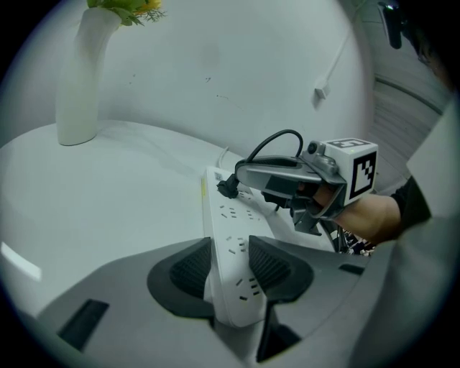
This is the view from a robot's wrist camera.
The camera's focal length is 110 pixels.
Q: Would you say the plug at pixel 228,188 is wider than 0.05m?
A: no
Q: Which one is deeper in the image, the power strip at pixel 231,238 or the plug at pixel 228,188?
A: the plug
